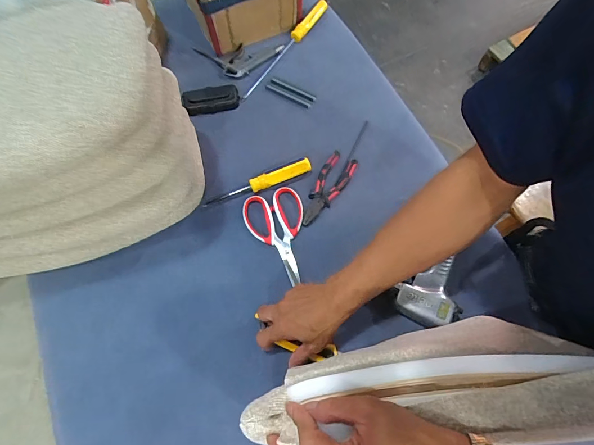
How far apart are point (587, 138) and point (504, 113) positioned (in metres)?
0.062

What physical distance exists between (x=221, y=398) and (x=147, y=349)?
0.459 feet

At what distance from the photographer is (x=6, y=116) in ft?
1.108

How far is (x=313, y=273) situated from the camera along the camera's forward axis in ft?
1.840

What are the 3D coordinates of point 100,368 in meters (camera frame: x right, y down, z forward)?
(-0.301, 0.224, 0.515)

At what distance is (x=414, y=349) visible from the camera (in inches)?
15.02

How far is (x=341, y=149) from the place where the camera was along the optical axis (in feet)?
2.041

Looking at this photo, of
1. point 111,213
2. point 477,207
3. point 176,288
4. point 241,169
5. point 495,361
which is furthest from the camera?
point 241,169

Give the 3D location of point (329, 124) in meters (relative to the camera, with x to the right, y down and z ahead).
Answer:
(0.063, -0.189, 0.643)

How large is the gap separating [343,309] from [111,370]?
375 millimetres

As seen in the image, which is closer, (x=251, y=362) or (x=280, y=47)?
(x=251, y=362)

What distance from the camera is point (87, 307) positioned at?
542mm

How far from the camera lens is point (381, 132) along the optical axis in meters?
0.651

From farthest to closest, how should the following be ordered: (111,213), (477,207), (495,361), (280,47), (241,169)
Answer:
(280,47), (241,169), (111,213), (477,207), (495,361)

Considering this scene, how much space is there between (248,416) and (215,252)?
11.90 inches

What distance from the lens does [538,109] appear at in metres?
0.250

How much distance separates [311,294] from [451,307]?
0.701ft

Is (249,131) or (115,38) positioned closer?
(115,38)

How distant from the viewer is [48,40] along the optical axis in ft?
1.200

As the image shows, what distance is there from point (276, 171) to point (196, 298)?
252 millimetres

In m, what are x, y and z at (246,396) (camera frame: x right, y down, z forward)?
(-0.074, 0.255, 0.489)

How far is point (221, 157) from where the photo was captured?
2.028 feet

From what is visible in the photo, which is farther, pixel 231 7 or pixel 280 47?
pixel 280 47
